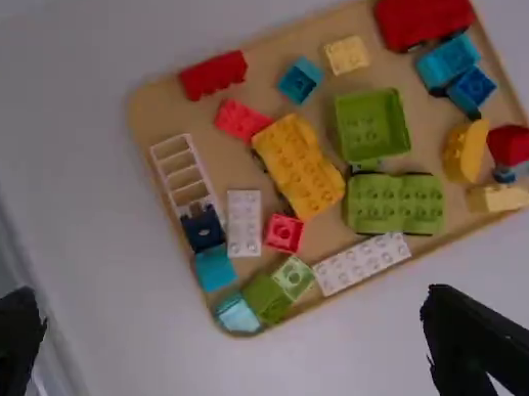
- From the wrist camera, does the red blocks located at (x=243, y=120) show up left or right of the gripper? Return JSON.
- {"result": "right"}
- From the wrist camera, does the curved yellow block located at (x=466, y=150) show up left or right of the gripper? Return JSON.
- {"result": "right"}
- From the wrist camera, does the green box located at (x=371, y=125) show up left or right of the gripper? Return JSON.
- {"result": "right"}
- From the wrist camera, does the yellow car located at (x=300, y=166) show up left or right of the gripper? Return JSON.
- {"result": "right"}
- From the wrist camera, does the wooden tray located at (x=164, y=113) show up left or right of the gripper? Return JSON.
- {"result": "left"}
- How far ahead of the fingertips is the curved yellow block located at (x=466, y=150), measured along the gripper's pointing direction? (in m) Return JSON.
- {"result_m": 0.280}
